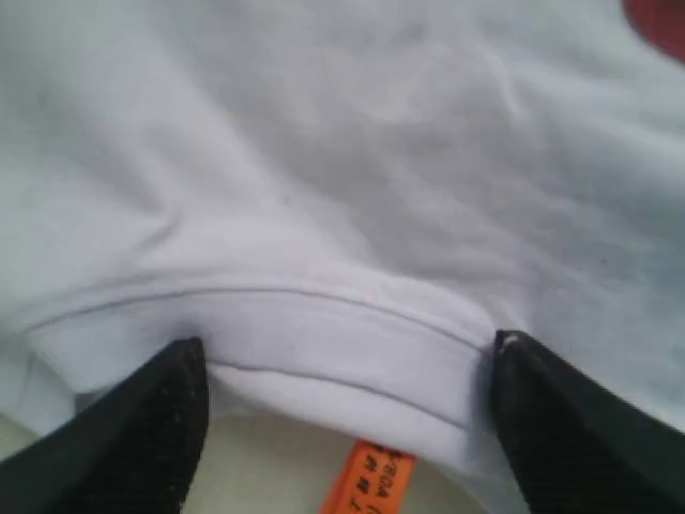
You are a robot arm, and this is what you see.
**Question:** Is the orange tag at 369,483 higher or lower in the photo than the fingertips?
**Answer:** lower

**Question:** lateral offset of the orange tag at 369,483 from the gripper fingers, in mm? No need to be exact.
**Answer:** right: 5

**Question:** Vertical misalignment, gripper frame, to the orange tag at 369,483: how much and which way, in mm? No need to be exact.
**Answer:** down: 26

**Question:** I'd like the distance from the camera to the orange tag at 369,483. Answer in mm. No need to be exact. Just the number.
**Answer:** 124

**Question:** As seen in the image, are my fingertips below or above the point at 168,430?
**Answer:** above

